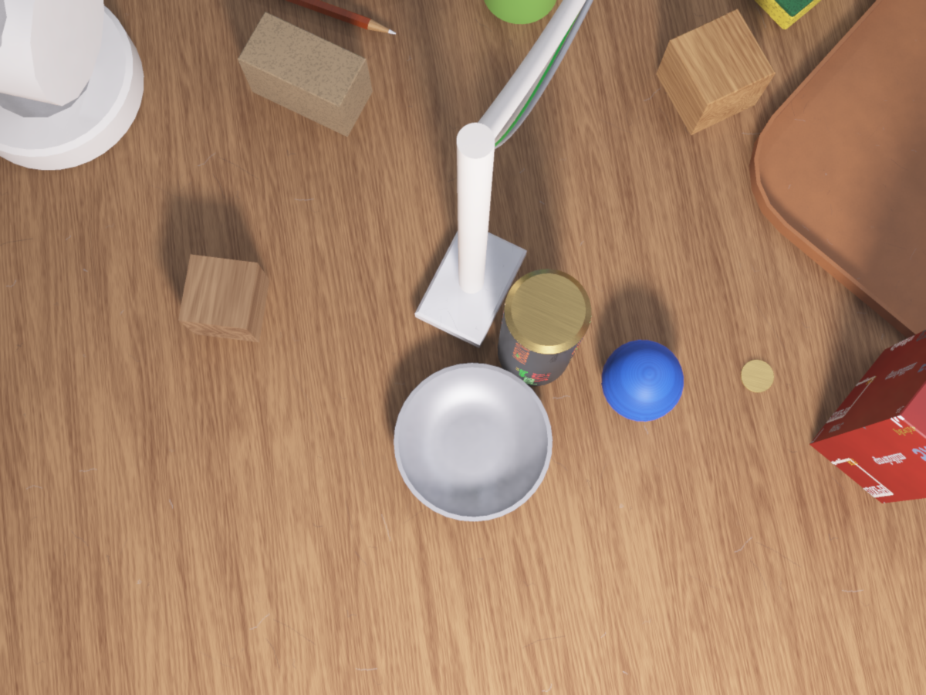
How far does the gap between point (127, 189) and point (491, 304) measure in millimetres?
288

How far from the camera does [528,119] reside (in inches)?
31.66

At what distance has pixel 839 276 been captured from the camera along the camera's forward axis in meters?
0.773

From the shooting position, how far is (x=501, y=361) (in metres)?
0.752

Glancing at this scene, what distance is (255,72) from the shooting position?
0.763 metres

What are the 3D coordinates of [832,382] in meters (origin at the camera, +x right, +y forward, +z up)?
(0.267, 0.765, -0.025)

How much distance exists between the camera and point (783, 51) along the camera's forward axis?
2.673ft

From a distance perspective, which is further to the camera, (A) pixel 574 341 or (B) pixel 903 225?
(B) pixel 903 225

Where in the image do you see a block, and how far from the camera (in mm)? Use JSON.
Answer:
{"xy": [224, 298], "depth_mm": 729}

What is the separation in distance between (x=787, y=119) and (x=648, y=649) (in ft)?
1.329

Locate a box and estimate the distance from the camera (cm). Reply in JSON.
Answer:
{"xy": [306, 73], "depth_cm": 75.1}

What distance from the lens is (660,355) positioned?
716mm

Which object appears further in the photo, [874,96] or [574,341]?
[874,96]

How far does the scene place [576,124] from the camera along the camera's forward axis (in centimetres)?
80.3

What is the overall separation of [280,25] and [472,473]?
348 mm

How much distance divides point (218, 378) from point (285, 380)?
0.160 ft

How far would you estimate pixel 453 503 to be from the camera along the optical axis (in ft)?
2.412

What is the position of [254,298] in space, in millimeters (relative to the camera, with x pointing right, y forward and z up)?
(-145, 737, 34)

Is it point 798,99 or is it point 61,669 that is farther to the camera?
point 798,99
